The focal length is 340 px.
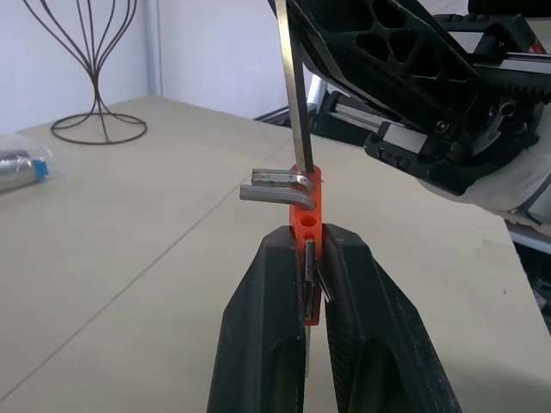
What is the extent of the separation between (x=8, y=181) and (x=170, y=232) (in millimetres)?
222

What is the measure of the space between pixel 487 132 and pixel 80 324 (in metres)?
0.304

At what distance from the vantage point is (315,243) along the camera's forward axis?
0.089 metres

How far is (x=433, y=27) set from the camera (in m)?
0.089

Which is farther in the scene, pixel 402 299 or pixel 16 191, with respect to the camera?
pixel 16 191

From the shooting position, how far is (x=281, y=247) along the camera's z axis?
0.079 m

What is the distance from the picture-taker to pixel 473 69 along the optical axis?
0.104 m

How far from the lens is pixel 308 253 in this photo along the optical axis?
87mm

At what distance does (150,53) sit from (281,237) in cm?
112.8

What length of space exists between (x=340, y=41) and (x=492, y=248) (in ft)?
1.464

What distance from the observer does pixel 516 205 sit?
0.169 metres

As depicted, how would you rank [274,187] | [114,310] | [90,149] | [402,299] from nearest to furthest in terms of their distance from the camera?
[402,299] < [274,187] < [114,310] < [90,149]

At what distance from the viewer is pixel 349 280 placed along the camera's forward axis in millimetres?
68

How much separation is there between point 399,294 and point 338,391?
0.024 meters

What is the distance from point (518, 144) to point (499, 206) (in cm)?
6.0

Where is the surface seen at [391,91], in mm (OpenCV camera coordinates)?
(31, -32, 92)

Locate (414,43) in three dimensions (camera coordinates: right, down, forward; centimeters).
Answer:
(3.6, -4.3, 8.7)

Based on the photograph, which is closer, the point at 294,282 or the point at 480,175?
the point at 294,282

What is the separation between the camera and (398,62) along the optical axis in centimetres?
8.7

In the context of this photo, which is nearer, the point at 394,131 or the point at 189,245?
the point at 394,131

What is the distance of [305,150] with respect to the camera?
0.289 feet

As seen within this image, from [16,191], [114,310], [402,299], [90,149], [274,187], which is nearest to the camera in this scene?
[402,299]

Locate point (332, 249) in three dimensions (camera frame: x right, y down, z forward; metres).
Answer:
(0.013, 0.010, 0.080)
